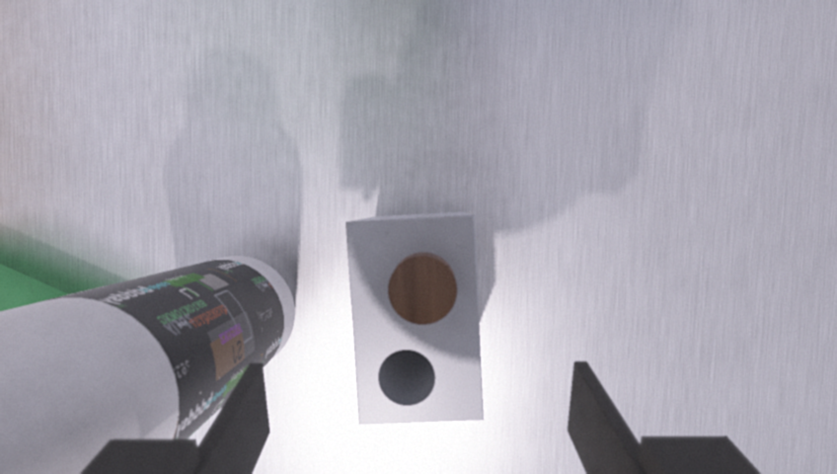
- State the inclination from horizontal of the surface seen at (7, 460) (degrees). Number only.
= 70
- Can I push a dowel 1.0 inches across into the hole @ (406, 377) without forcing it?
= No
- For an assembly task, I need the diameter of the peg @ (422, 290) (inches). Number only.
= 0.7
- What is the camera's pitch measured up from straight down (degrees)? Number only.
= 4
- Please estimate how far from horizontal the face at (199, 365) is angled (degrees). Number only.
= 90
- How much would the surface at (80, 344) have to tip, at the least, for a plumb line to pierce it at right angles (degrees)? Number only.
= 69
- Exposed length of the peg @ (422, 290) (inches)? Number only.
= 0.4
